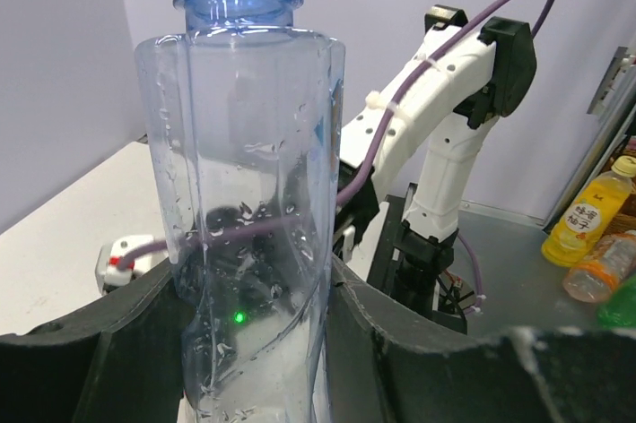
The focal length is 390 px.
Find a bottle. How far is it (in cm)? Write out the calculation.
Location: (591, 211)
Opposite edges: (554, 263), (631, 158)
Apparent span = sqrt((631 - 554)^2 + (263 - 158)^2) = 130 px
Real span: about 21.5 cm
Distance from the camera = focal length * real span / apparent span = 390 * 21.5 / 130 = 64.5 cm
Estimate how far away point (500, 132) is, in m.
0.757
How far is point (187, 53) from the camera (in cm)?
8.0
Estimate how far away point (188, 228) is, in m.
0.095
